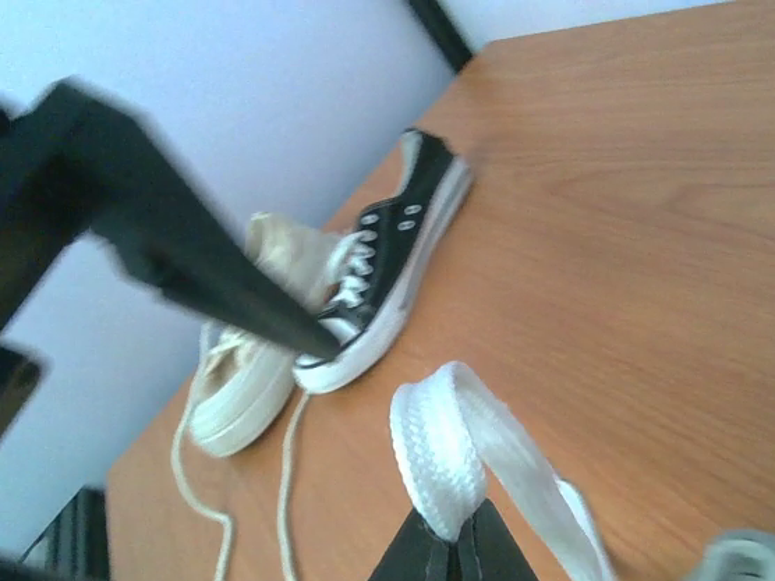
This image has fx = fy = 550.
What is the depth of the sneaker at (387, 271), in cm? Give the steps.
True span ≈ 7.3 cm
Edges: (337, 248), (416, 285)
Span in the image = sqrt((416 - 337)^2 + (285 - 248)^2) = 87 px
Distance = focal length * true span / span in the image = 550 * 7.3 / 87 = 46.1 cm
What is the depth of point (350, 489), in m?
0.37
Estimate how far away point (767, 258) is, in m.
0.28
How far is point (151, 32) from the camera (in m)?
0.56
